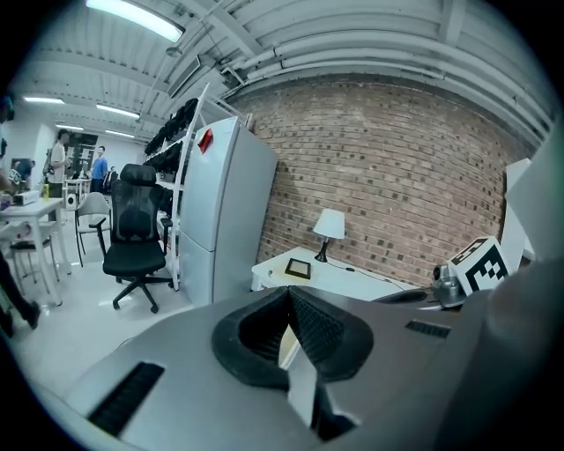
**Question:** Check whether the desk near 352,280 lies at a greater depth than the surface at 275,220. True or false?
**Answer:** false

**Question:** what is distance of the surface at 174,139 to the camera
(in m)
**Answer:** 1.200 m

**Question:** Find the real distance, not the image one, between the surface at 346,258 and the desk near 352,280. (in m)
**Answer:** 0.281 m

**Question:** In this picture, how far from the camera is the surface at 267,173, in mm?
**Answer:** 1072 mm

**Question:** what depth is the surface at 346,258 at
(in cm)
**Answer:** 97.1 cm

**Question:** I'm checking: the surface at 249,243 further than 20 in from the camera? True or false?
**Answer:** true

